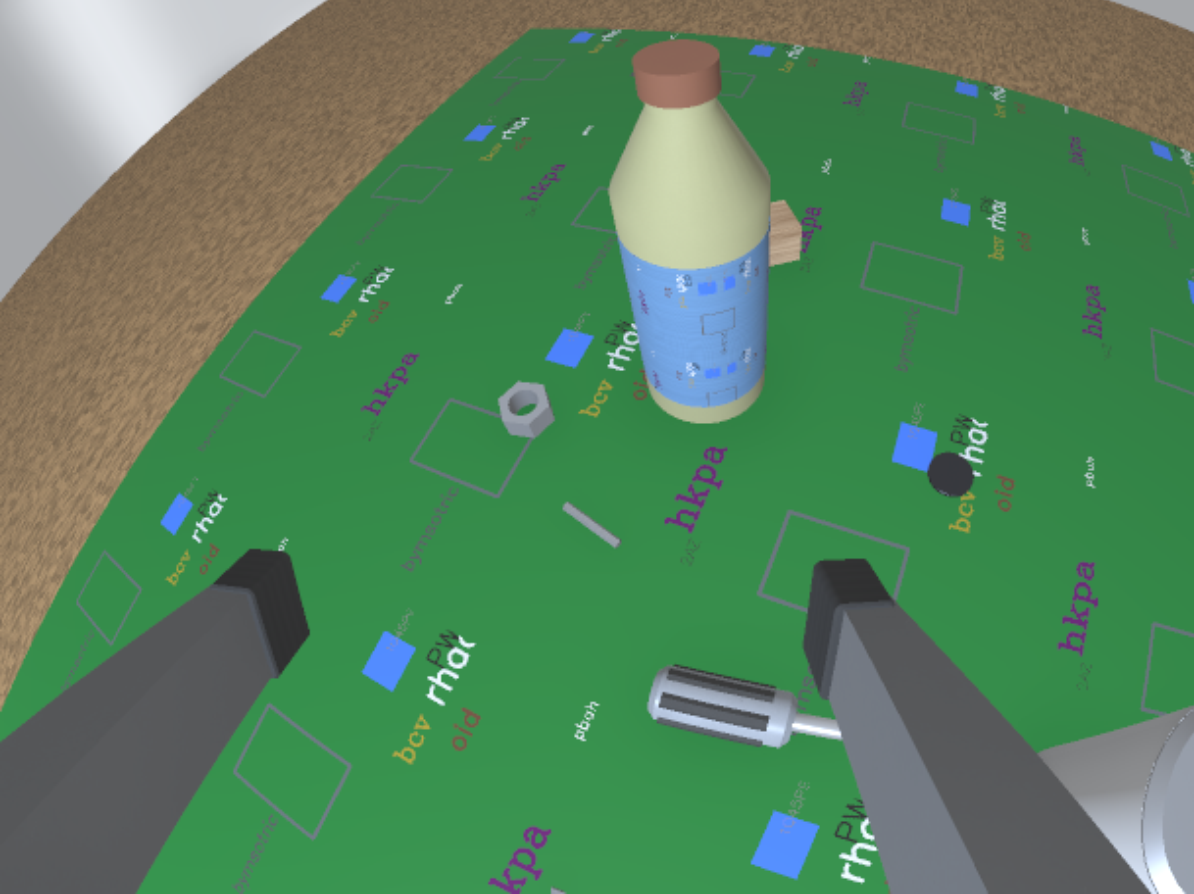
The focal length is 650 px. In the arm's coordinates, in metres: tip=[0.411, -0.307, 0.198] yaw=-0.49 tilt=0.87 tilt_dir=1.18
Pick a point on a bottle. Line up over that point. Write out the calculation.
Bottle: at (693, 238)
Where the gripper would land if lowered vertically: (648, 721)
Offset right in the image ~ 0.032 m
Offset up in the image ~ 0.148 m
Image right, in the arm's axes = (cos(yaw), sin(yaw)) = (cos(-0.49), sin(-0.49)) = (0.882, -0.471)
Image up, in the arm's axes = (-sin(yaw), cos(yaw)) = (0.471, 0.882)
Move = offset right * image right + offset up * image up = 0.032 * (0.882, -0.471) + 0.148 * (0.471, 0.882) = (0.098, 0.115) m
Goal = tip + move = (0.411, -0.307) + (0.098, 0.115) = (0.509, -0.192) m
Distance to move = sqrt(0.098**2 + 0.115**2) = 0.151 m
Already lined up (within 0.02 m)? 0.151 >= 0.02, so no
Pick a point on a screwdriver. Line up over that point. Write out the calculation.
Screwdriver: at (730, 708)
Where the gripper would land if lowered vertically: (648, 721)
Offset right in the image ~ 0.034 m
Offset up in the image ~ 0.001 m
Image right, in the arm's axes = (cos(yaw), sin(yaw)) = (cos(-0.49), sin(-0.49)) = (0.882, -0.471)
Image up, in the arm's axes = (-sin(yaw), cos(yaw)) = (0.471, 0.882)
Move = offset right * image right + offset up * image up = 0.034 * (0.882, -0.471) + 0.001 * (0.471, 0.882) = (0.030, -0.015) m
Goal = tip + move = (0.411, -0.307) + (0.030, -0.015) = (0.441, -0.322) m
Distance to move = sqrt(0.030**2 + (-0.015)**2) = 0.034 m
Already lined up (within 0.02 m)? 0.034 >= 0.02, so no
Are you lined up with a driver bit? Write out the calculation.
Driver bit: at (593, 524)
Where the gripper would land if lowered vertically: (648, 721)
Offset right in the image ~ -0.026 m
Offset up in the image ~ 0.093 m
Image right, in the arm's axes = (cos(yaw), sin(yaw)) = (cos(-0.49), sin(-0.49)) = (0.882, -0.471)
Image up, in the arm's axes = (-sin(yaw), cos(yaw)) = (0.471, 0.882)
Move = offset right * image right + offset up * image up = -0.026 * (0.882, -0.471) + 0.093 * (0.471, 0.882) = (0.021, 0.094) m
Goal = tip + move = (0.411, -0.307) + (0.021, 0.094) = (0.432, -0.213) m
Distance to move = sqrt(0.021**2 + 0.094**2) = 0.096 m
Lined up (within 0.02 m)? 0.096 >= 0.02, so no
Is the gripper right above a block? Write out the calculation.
Block: at (783, 234)
Where the gripper would land if lowered vertically: (648, 721)
Offset right in the image ~ 0.087 m
Offset up in the image ~ 0.260 m
Image right, in the arm's axes = (cos(yaw), sin(yaw)) = (cos(-0.49), sin(-0.49)) = (0.882, -0.471)
Image up, in the arm's axes = (-sin(yaw), cos(yaw)) = (0.471, 0.882)
Move = offset right * image right + offset up * image up = 0.087 * (0.882, -0.471) + 0.260 * (0.471, 0.882) = (0.199, 0.188) m
Goal = tip + move = (0.411, -0.307) + (0.199, 0.188) = (0.610, -0.119) m
Distance to move = sqrt(0.199**2 + 0.188**2) = 0.274 m
Lined up (within 0.02 m)? 0.274 >= 0.02, so no
